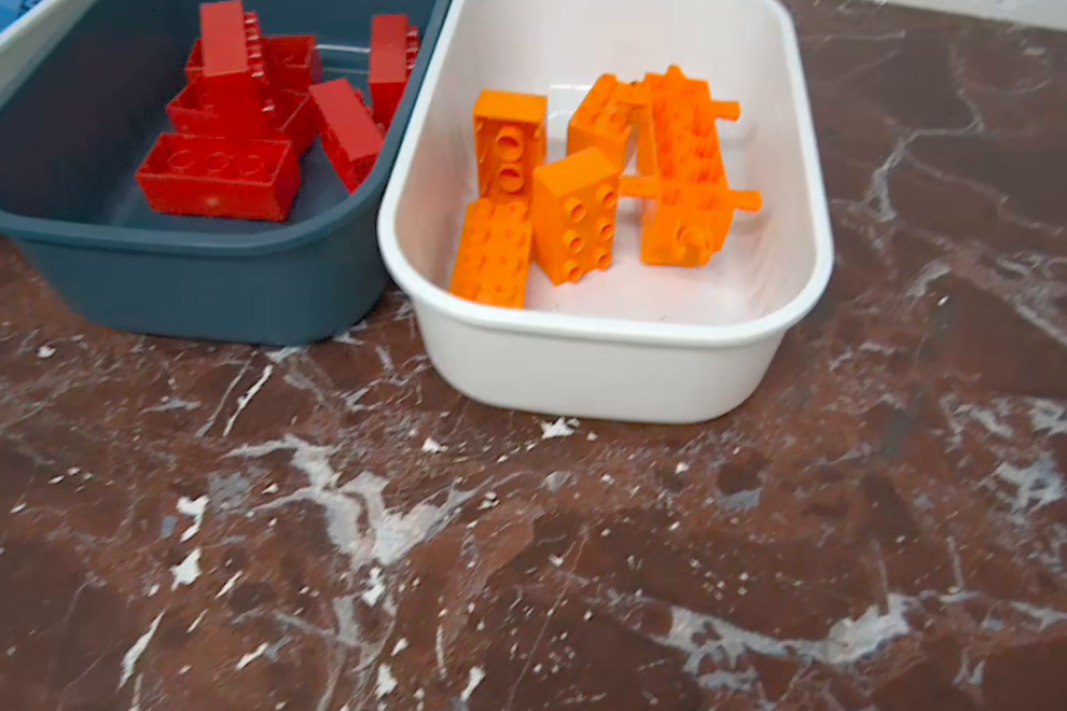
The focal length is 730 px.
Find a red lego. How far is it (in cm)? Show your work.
Location: (203, 175)
Endpoints: (137, 170), (298, 182)
Size in the image = sqrt((298 - 137)^2 + (182 - 170)^2) = 161 px
Real size: about 7.2 cm
Distance = focal length * real size / size in the image = 730 * 7.2 / 161 = 32.6 cm
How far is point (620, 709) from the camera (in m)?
0.23
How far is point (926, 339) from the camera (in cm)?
32.7
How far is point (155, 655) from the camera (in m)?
0.24
